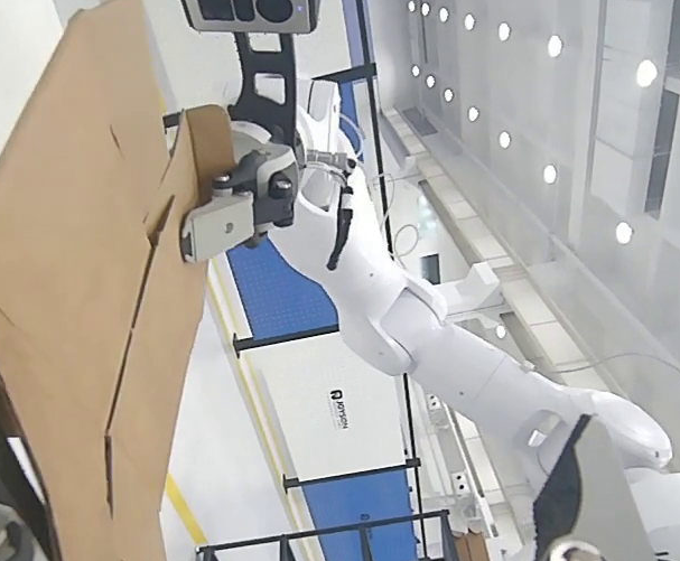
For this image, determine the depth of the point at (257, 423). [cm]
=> About 361.7 cm.
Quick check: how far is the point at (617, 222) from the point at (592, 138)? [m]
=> They're about 0.864 m apart.
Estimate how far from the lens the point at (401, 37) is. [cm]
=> 760.1 cm or so.
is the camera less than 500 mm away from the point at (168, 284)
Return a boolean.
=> True
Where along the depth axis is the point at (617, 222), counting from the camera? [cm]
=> It's roughly 563.1 cm from the lens.
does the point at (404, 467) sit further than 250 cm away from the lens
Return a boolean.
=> True
